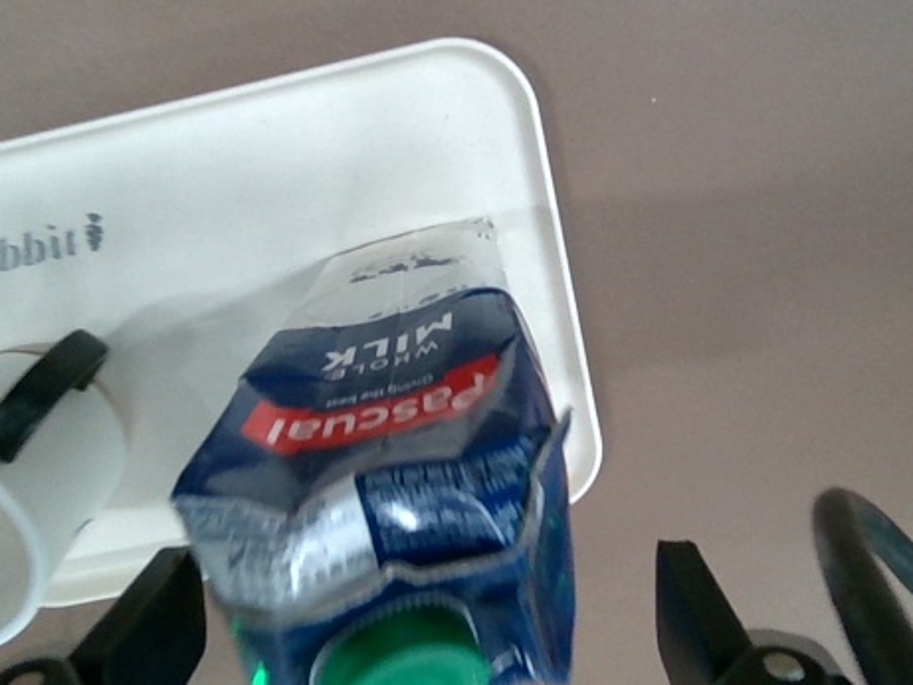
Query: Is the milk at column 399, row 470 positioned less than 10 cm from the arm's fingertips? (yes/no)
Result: Yes.
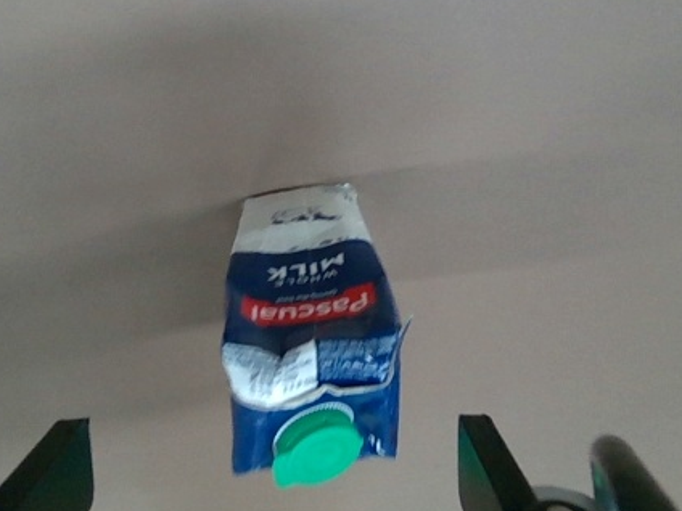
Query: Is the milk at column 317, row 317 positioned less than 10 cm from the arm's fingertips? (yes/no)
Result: Yes.
